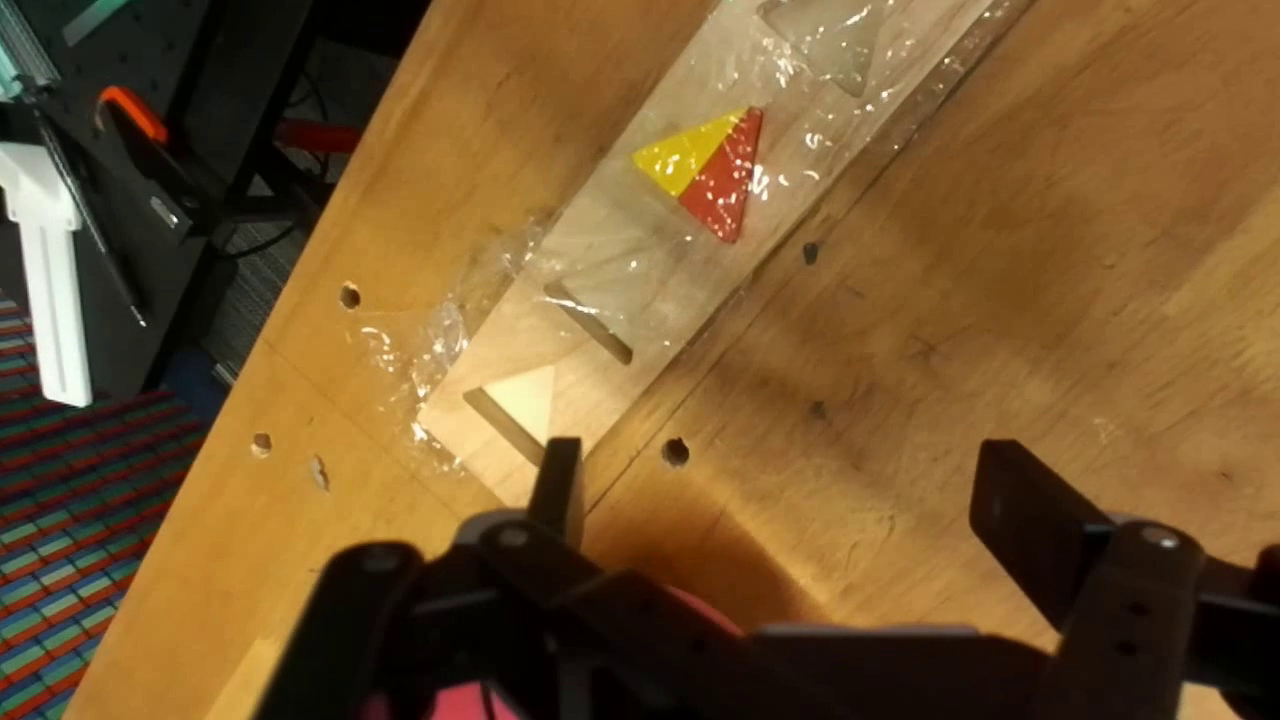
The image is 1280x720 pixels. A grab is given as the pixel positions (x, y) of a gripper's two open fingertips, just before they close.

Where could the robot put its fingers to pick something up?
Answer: [[702, 279], [741, 59]]

